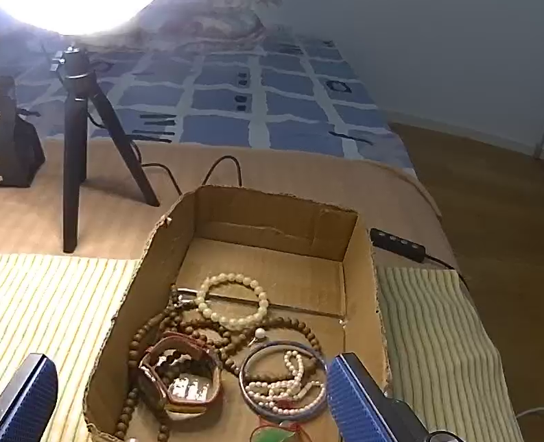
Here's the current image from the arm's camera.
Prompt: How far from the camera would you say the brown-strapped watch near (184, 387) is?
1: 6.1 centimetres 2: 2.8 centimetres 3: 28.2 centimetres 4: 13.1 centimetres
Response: 3

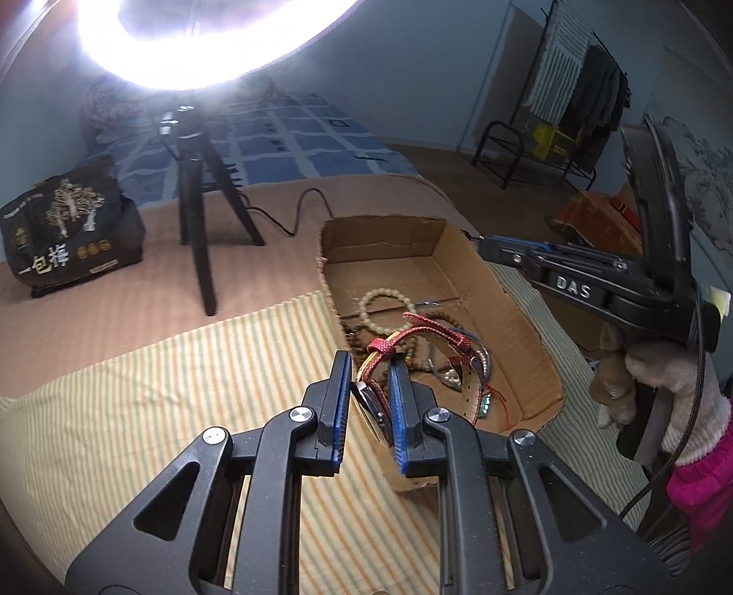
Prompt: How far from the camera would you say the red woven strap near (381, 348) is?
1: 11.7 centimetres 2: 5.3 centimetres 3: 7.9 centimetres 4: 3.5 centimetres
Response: 1

